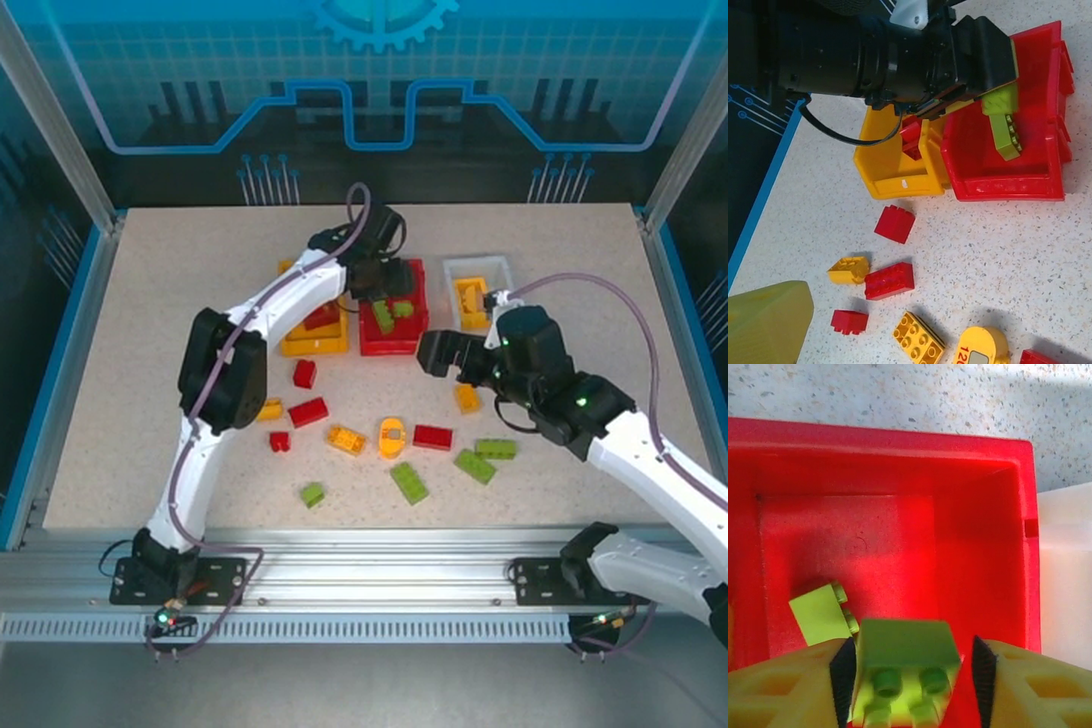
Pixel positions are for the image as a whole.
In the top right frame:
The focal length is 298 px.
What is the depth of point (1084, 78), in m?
0.35
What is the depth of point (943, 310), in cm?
33.3
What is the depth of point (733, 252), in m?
0.66
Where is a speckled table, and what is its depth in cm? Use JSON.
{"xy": [1073, 250], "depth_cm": 28.7}
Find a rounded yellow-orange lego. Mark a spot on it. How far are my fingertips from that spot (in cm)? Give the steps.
Where the fingertips would meet: at (956, 295), depth ≈ 9.3 cm
Rounded yellow-orange lego: at (976, 351), depth ≈ 26.6 cm
Forward = object depth - fingertip depth = 26.6 - 9.3 = 17.3 cm
Right of the fingertips ≈ 2.0 cm
Down from the fingertips ≈ 11.6 cm
Total distance = sqrt(forward^2 + right^2 + down^2) = sqrt(17.3^2 + 2.0^2 + 11.6^2) = 20.9 cm
